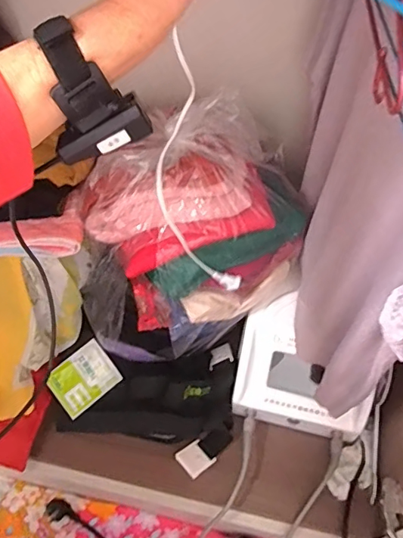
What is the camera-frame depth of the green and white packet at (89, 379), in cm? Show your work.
Edges: (56, 399), (109, 357)
Real span parallel to the image plane ≈ 11.8 cm
Span in the image = √((109 - 56)² + (399 - 357)²) = 68 px
Focal length ≈ 490 px
Distance = focal length · real span / span in the image = 490 · 11.8 / 68 = 85.0 cm
